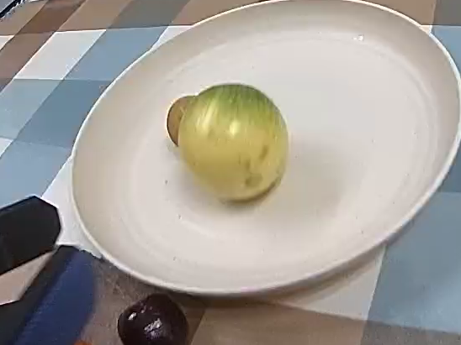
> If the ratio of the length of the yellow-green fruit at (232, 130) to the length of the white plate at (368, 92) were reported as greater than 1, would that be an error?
Yes.
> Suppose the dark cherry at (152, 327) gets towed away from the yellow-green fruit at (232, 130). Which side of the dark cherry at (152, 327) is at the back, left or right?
Right.
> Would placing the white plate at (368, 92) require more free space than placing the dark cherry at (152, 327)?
Yes.
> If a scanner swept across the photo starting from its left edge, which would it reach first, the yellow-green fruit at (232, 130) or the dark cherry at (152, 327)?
The dark cherry.
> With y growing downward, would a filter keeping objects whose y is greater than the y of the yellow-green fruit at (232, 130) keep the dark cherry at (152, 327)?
Yes.
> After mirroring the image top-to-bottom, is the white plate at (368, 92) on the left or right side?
Right.
